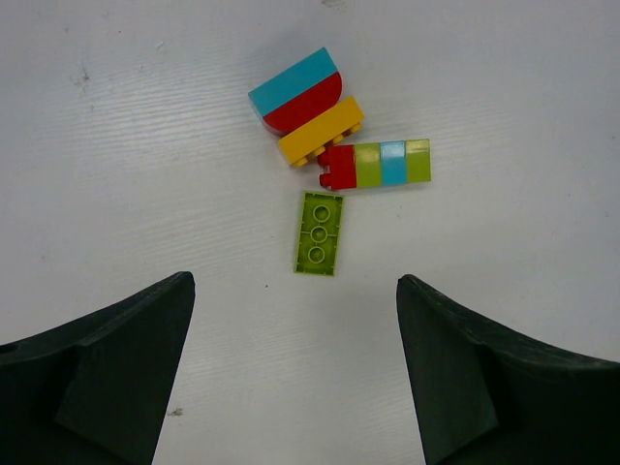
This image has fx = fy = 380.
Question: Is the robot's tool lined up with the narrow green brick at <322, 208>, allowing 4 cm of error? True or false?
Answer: False

